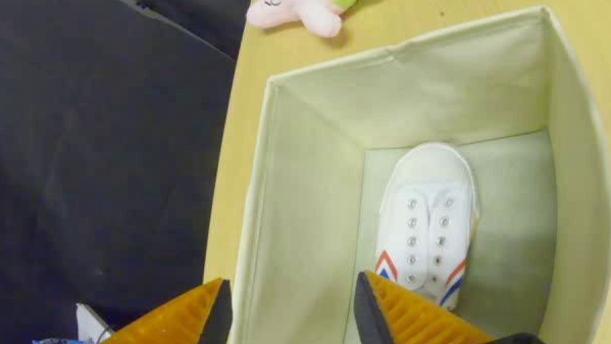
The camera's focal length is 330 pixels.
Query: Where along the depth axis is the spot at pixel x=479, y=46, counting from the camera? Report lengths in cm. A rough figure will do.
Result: ~16 cm.
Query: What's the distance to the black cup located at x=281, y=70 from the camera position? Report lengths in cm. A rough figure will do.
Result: This image doesn't seem to have a black cup in it.
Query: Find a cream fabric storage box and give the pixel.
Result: x=294, y=186
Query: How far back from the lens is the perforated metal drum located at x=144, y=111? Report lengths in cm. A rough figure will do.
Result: I can't spot any perforated metal drum.
